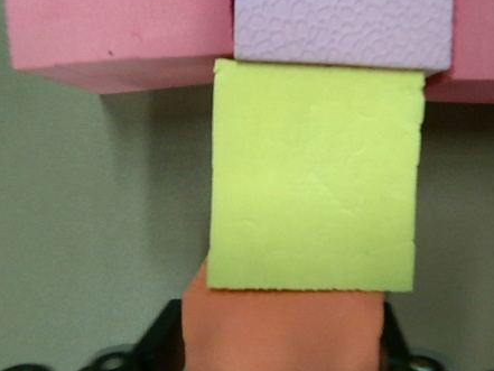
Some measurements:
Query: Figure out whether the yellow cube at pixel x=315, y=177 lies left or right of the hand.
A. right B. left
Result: A. right
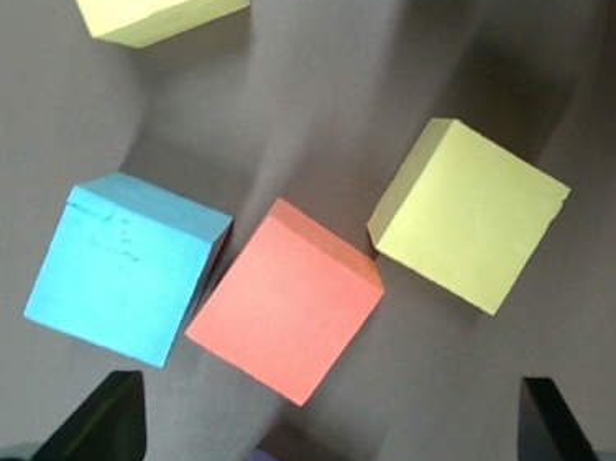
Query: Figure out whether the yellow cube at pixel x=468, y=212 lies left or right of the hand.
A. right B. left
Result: A. right
